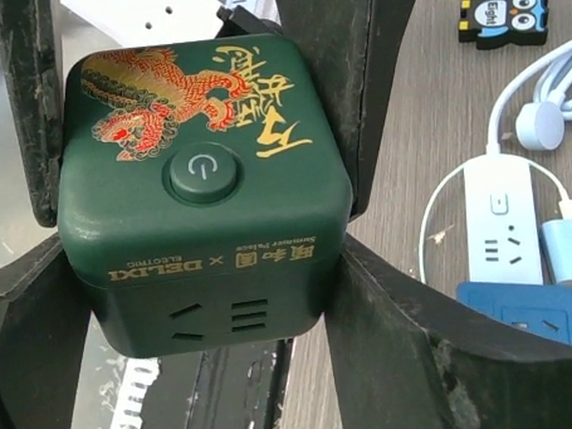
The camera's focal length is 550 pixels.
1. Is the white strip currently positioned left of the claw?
No
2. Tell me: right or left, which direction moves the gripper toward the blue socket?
Right
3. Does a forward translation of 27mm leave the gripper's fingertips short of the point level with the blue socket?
Yes
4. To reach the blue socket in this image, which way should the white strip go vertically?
Down
